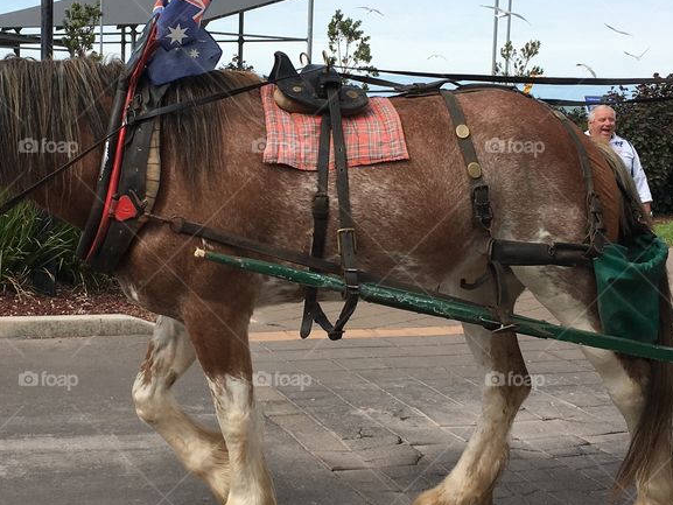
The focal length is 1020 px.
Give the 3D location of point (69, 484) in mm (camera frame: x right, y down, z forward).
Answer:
(-1251, 1088, 4731)

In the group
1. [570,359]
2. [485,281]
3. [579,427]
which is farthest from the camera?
[570,359]

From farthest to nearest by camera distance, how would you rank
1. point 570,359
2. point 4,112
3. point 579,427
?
point 570,359 → point 579,427 → point 4,112

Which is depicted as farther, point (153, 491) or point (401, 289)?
point (153, 491)

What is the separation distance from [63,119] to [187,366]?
1.19 m

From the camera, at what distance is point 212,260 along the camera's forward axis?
3.71 metres

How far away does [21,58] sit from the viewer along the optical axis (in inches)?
154

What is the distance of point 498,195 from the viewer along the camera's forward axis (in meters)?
4.02

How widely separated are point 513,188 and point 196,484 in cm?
205

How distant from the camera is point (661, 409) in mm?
4160

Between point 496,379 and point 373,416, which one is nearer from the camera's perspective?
point 496,379

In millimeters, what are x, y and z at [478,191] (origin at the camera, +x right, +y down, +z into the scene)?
(541, -233, 3936)

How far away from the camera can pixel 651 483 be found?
422 cm

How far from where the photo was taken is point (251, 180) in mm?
3804

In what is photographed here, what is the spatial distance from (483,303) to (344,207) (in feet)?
3.30

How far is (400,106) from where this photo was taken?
4.14m

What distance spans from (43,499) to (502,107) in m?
2.64

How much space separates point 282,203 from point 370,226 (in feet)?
1.12

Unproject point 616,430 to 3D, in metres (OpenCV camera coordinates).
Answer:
(1.55, 0.99, 5.84)

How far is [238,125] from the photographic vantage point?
12.8ft

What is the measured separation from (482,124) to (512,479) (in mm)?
1873

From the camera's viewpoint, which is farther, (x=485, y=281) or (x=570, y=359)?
(x=570, y=359)

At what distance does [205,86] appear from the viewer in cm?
397
